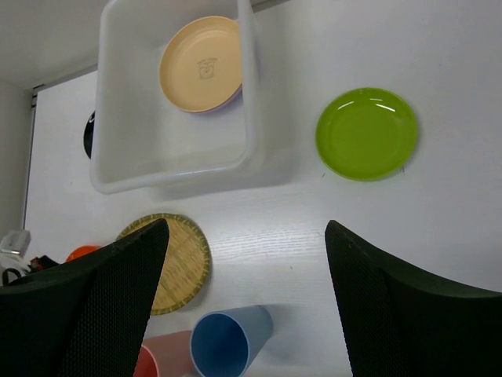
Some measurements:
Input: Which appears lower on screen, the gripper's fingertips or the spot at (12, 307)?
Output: the spot at (12, 307)
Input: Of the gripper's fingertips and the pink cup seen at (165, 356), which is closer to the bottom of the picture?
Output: the pink cup seen at (165, 356)
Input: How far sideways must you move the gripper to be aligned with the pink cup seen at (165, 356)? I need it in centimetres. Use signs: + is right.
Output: -13
